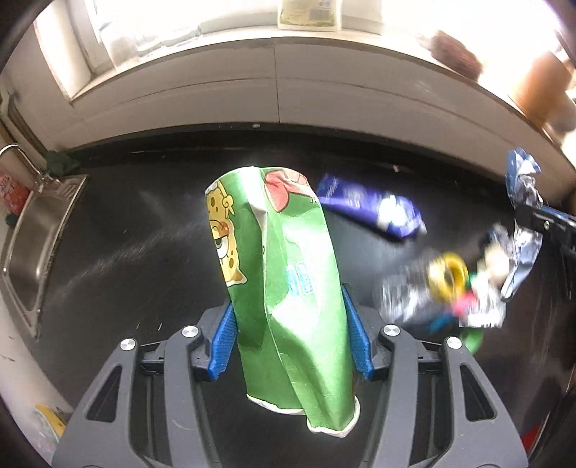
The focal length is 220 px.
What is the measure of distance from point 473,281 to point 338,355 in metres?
0.220

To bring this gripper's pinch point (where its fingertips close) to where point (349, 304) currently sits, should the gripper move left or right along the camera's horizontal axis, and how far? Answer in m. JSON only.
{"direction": "right", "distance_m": 0.029}

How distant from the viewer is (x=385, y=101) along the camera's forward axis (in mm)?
217

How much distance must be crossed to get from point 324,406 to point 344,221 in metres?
0.211

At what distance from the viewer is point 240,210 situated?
0.094 metres

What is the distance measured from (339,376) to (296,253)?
2.34 inches

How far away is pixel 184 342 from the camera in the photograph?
69 mm

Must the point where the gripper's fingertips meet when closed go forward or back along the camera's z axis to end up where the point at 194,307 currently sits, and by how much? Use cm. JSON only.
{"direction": "forward", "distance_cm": 8.7}

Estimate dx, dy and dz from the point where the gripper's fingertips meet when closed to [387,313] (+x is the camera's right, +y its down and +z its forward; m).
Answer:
(0.107, 0.050, 0.078)

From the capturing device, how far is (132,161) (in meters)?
0.329

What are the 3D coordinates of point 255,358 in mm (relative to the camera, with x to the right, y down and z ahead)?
(-16, 61, 95)

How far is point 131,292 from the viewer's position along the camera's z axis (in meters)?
0.224

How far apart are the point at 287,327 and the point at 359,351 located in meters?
0.032

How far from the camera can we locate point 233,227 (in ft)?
0.316

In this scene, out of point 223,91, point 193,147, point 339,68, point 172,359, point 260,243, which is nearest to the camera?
point 172,359

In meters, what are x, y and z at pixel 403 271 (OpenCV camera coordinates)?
(0.133, 0.044, 0.227)

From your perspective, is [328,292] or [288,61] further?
[288,61]

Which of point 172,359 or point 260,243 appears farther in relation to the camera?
point 260,243

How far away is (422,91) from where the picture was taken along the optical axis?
186 mm

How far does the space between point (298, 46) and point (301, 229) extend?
213 mm

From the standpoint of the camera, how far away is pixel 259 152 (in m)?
0.311

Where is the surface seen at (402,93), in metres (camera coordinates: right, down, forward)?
(0.137, -0.169, 0.200)

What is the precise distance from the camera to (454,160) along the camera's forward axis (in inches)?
10.04

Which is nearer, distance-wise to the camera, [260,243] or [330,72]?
[260,243]

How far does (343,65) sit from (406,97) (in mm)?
88

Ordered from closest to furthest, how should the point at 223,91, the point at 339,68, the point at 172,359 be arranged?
the point at 172,359 < the point at 339,68 < the point at 223,91

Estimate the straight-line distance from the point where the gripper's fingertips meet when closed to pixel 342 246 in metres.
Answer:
0.131
